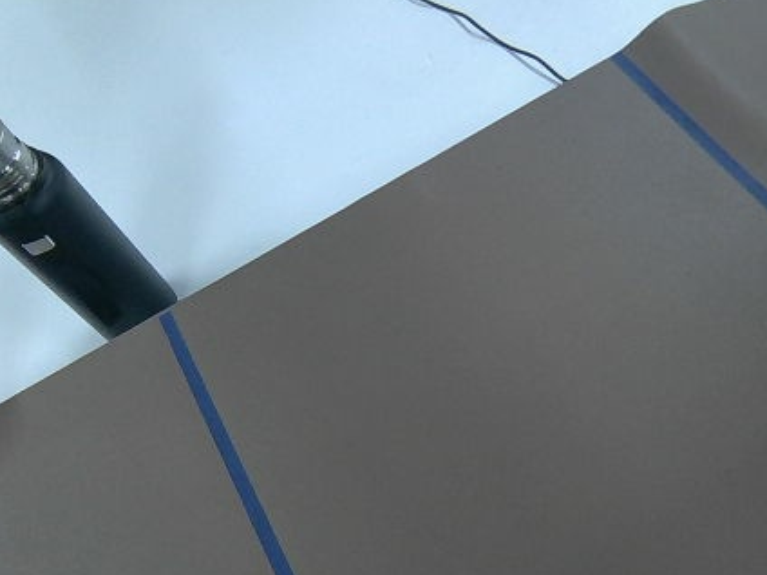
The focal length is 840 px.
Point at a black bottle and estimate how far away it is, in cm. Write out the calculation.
Position in the image: (26, 197)
Opposite edges: (19, 258), (85, 191)
Size in the image = √((85 - 19)² + (258 - 191)²) = 94 px
True size ≈ 6.5 cm
Depth = focal length × true size / size in the image = 840 × 6.5 / 94 = 58.1 cm
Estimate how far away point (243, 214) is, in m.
0.797
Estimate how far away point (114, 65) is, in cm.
91.8
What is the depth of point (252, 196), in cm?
80.4
